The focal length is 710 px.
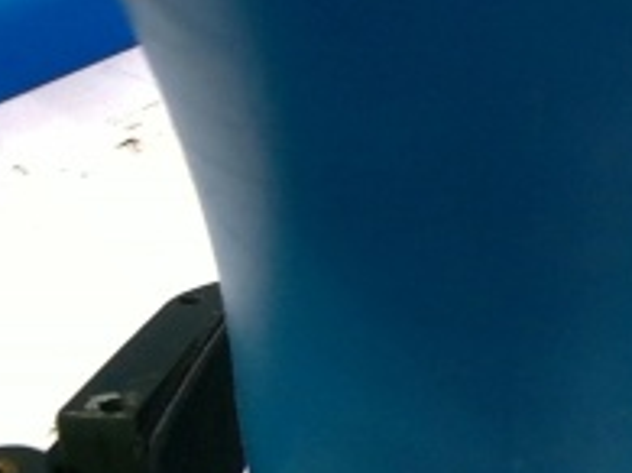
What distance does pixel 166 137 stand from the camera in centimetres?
30.3

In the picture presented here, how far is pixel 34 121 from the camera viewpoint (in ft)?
1.082

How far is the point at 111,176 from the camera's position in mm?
283

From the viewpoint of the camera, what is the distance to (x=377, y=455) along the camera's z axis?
0.174ft

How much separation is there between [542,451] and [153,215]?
0.221 m

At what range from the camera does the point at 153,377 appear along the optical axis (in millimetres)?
75

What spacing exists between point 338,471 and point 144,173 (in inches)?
9.36

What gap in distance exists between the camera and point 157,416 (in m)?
0.072

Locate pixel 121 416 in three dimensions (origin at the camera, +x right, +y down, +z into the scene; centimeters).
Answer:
(-1.8, 1.7, 6.8)

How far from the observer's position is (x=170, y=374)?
76 mm

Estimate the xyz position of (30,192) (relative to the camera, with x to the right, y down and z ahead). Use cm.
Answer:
(-10.4, -1.6, 28.1)

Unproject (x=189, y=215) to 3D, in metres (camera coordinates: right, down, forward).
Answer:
(-0.042, -0.007, 0.254)

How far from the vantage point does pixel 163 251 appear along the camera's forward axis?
0.240 metres

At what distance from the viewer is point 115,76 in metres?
0.360
